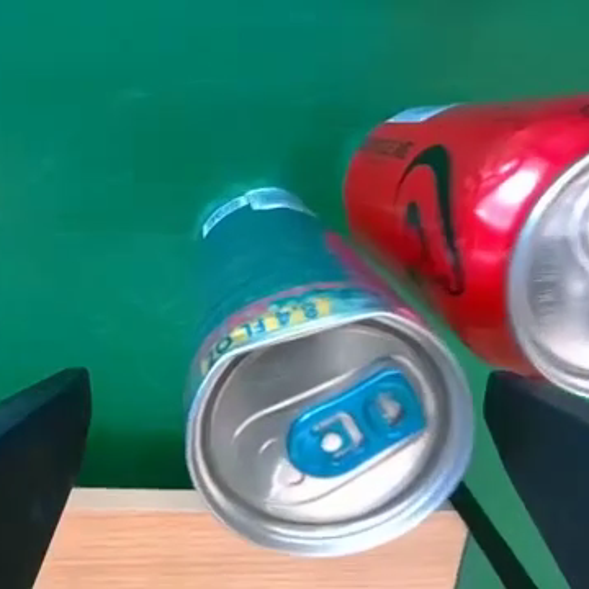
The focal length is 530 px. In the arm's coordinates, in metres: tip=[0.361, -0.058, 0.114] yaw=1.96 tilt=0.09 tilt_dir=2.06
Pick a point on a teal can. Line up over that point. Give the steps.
Teal can: pixel (328, 434)
Going straight down, the gripper lands at: (290, 391)
Error right in the image ≈ 0.006 m
Error up in the image ≈ -0.005 m
Image right, in the arm's axes = (cos(yaw), sin(yaw)) = (cos(1.96), sin(1.96)) = (-0.379, 0.925)
Image up, in the arm's axes = (-sin(yaw), cos(yaw)) = (-0.925, -0.379)
Move = error right · image right + error up · image up = 0.006 · (-0.379, 0.925) + (-0.005) · (-0.925, -0.379) = (0.002, 0.007) m
New position = tip + move = (0.361, -0.058) + (0.002, 0.007) = (0.363, -0.051) m
Distance to move = √(0.002² + 0.007²) = 0.007 m
Already lined up (within 0.02 m)? 0.007 < 0.02, so yes
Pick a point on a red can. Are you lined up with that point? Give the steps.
Red can: pixel (532, 246)
Going straight down, the gripper lands at: (290, 391)
Error right in the image ≈ 0.045 m
Error up in the image ≈ 0.030 m
Image right, in the arm's axes = (cos(yaw), sin(yaw)) = (cos(1.96), sin(1.96)) = (-0.379, 0.925)
Image up, in the arm's axes = (-sin(yaw), cos(yaw)) = (-0.925, -0.379)
Move = error right · image right + error up · image up = 0.045 · (-0.379, 0.925) + 0.030 · (-0.925, -0.379) = (-0.045, 0.030) m
New position = tip + move = (0.361, -0.058) + (-0.045, 0.030) = (0.316, -0.028) m
Distance to move = √((-0.045)² + 0.030²) = 0.054 m
Lined up (within 0.02 m)? 0.054 ≥ 0.02, so no
